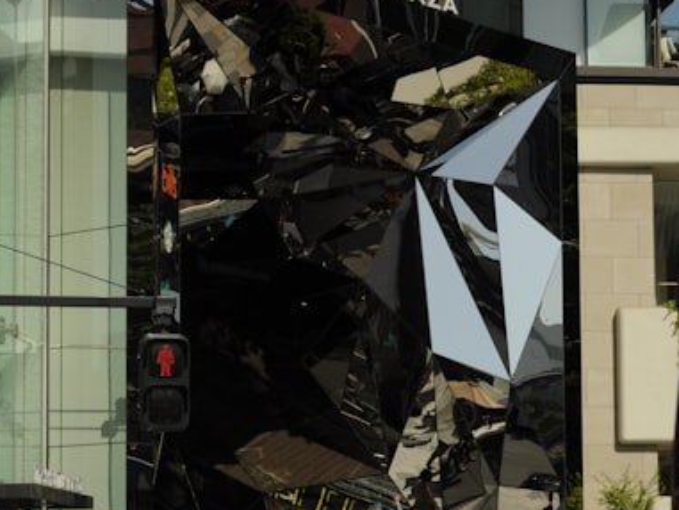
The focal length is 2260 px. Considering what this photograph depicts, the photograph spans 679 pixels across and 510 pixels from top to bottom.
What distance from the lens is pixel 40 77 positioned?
107 feet

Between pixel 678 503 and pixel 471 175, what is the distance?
31131 mm

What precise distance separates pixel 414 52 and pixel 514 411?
667cm

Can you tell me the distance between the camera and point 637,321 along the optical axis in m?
44.6

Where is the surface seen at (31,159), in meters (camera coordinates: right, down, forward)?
(-4.34, -1.35, 31.78)

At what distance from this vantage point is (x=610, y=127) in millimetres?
47060

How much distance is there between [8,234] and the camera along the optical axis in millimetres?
30308

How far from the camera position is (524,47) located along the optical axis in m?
41.4

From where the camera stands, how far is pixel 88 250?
34.7m

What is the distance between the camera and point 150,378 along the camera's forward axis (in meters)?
15.9

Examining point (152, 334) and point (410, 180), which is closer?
point (152, 334)

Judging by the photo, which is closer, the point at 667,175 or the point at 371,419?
the point at 371,419

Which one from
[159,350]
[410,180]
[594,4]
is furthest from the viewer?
[594,4]

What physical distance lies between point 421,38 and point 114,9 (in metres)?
6.53

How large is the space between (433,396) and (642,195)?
9.44 meters

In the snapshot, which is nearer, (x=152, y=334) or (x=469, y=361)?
(x=152, y=334)

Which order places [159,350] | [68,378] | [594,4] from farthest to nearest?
[594,4] → [68,378] → [159,350]

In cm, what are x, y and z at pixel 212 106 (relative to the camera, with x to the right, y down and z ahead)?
(-208, -245, 3732)

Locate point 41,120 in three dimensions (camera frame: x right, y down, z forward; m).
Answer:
(-4.29, -1.95, 32.55)

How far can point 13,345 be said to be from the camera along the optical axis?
30.0 metres

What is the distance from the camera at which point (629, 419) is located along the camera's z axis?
43.0 m

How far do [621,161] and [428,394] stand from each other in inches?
370

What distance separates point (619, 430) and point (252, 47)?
1168 centimetres
